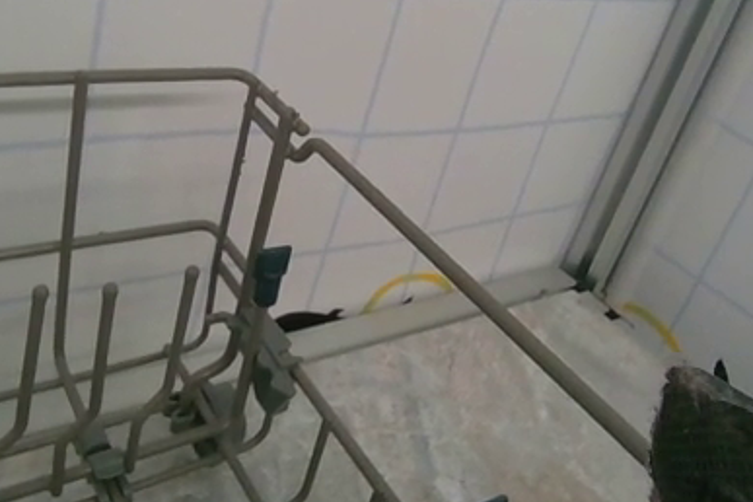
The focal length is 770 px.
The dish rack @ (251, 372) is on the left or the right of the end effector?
left
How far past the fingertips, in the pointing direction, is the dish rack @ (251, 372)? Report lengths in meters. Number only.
0.137
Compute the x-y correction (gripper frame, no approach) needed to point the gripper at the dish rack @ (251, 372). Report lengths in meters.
left by 0.016 / down by 0.123
